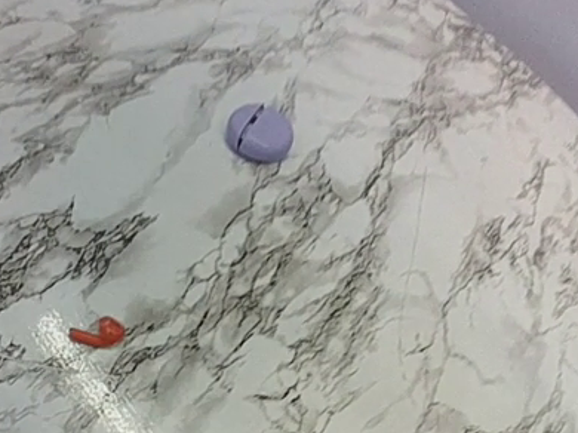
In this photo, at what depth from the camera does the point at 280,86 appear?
1.420 feet

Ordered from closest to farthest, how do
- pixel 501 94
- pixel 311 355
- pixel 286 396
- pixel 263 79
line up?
pixel 286 396 → pixel 311 355 → pixel 263 79 → pixel 501 94

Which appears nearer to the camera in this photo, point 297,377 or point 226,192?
point 297,377

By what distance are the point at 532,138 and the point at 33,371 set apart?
53.8cm

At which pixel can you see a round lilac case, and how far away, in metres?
[258, 132], 0.368 metres

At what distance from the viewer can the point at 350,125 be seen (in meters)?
0.432

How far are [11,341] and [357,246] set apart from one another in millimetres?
243

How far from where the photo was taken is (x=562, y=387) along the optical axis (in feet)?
1.170

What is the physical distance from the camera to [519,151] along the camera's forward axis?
502 millimetres

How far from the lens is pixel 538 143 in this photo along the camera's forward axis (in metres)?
0.527

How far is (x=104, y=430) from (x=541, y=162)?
1.631ft

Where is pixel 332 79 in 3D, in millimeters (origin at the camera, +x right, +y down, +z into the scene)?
(43, -129, 461)

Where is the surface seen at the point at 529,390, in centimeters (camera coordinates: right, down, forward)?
(19.2, 13.0, 34.5)

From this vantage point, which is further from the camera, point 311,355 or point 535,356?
point 535,356

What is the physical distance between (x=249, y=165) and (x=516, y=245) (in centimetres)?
24.8

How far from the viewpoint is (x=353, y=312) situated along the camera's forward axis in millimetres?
333

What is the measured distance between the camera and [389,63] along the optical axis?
0.508 meters

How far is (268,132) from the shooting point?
0.372 m
